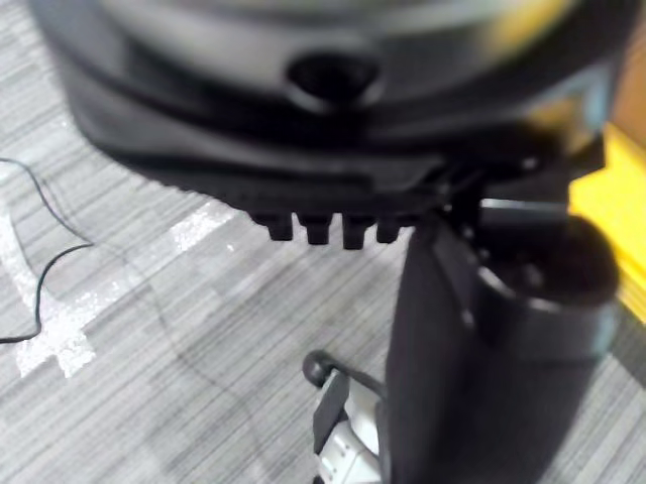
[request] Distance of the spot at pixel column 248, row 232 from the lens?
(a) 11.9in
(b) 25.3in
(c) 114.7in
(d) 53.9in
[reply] (b) 25.3in
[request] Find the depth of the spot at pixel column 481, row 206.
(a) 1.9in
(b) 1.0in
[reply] (a) 1.9in
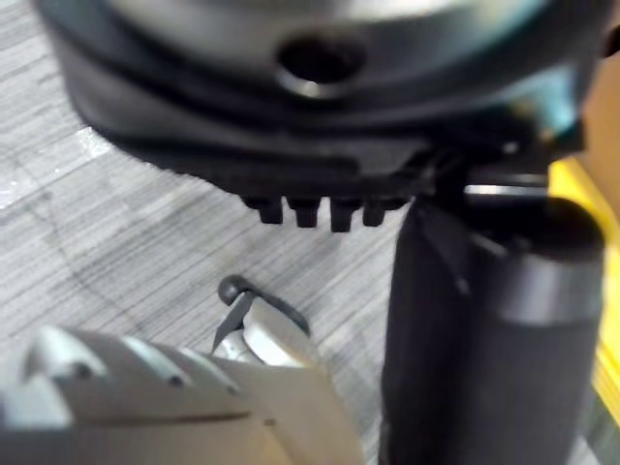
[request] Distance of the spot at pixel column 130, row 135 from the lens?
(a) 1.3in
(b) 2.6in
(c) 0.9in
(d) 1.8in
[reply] (d) 1.8in
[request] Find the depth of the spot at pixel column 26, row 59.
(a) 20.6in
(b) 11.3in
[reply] (a) 20.6in
